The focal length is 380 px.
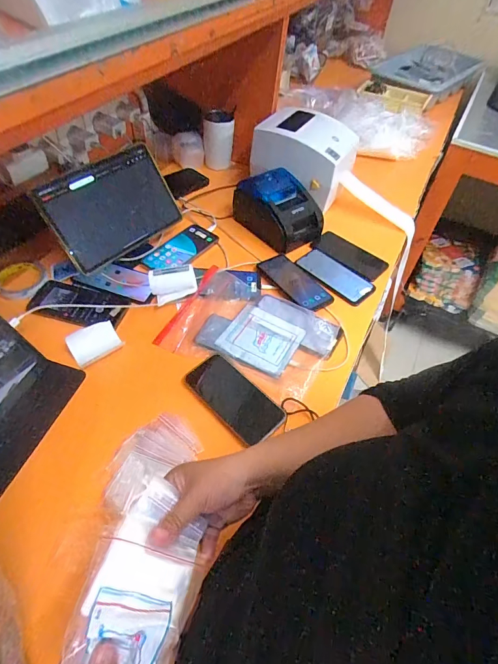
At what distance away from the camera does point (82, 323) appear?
2.274 feet

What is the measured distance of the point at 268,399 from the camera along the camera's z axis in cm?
60.0

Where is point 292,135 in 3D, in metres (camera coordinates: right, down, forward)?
(0.098, -0.437, 0.843)

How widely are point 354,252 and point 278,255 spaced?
221 mm

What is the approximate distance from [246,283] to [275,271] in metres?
0.07

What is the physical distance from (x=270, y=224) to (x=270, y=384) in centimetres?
40.3

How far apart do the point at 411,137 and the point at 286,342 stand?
35.30 inches

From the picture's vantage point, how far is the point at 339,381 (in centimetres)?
63.3

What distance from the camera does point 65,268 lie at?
75.2 centimetres

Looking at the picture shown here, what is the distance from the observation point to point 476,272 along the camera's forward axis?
168.5 centimetres

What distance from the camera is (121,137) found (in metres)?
0.94

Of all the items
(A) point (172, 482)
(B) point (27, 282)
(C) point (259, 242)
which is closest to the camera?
(A) point (172, 482)

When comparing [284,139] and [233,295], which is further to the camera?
[284,139]

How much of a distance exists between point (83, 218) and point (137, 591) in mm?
621

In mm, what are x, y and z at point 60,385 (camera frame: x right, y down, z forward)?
(-308, 87, 618)

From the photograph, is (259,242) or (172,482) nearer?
(172,482)

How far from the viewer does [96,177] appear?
708 millimetres

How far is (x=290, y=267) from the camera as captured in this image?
78.9 cm

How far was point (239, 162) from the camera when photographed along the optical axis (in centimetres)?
108.8

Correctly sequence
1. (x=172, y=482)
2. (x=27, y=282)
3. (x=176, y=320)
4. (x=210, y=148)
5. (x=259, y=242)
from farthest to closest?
(x=210, y=148) > (x=259, y=242) > (x=27, y=282) > (x=176, y=320) > (x=172, y=482)

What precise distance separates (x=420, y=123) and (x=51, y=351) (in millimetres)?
1234

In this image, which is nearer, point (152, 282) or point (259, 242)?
point (152, 282)

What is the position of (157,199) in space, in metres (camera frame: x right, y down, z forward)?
(-0.193, -0.280, 0.798)
